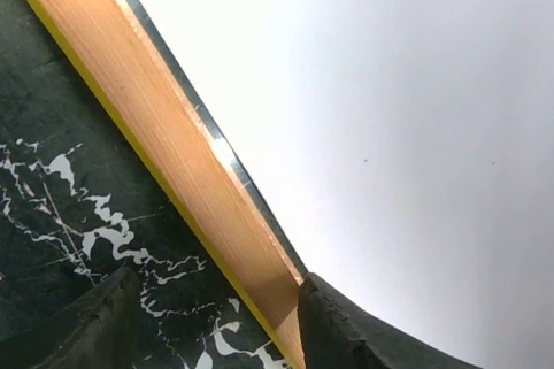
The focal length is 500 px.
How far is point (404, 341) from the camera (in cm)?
9.2
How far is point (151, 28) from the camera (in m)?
0.132
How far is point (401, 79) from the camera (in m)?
0.166
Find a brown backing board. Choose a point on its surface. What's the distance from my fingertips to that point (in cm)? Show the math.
Where the fingertips would meet: pixel (216, 280), depth: about 14.9 cm
Brown backing board: pixel (85, 14), depth: about 11.5 cm
Forward = object depth - fingertip depth = 11.5 - 14.9 = -3.4 cm
Right of the fingertips: about -3.0 cm
Down from the fingertips: about -6.6 cm
Total distance = sqrt(forward^2 + right^2 + down^2) = sqrt((-3.4)^2 + (-3.0)^2 + (-6.6)^2) = 8.0 cm
